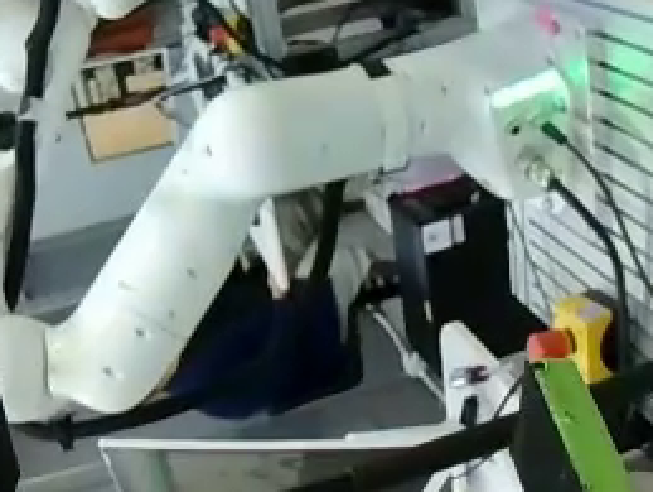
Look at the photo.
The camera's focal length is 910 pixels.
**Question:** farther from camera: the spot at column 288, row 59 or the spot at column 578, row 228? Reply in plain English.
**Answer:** Comparing the spot at column 288, row 59 with the spot at column 578, row 228, the object at greater depth is the spot at column 288, row 59.

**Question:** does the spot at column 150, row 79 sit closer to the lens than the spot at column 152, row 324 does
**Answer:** nope

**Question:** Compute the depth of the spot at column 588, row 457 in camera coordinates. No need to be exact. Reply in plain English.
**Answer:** In camera coordinates, the spot at column 588, row 457 has a depth of 12 cm.

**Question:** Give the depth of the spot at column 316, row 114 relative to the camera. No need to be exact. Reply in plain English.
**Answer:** The spot at column 316, row 114 lies at roughly 85 cm from the camera.

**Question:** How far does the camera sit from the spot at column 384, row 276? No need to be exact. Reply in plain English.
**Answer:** The scene depth at the spot at column 384, row 276 is 303 cm.

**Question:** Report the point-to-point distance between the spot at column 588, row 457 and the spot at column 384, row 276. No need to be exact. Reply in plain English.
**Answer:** The estimated distance from the spot at column 384, row 276 to the spot at column 588, row 457 is 292 cm.

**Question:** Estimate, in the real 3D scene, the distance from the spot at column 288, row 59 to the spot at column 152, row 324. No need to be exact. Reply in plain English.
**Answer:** From the spot at column 288, row 59 to the spot at column 152, row 324 it is 155 cm.

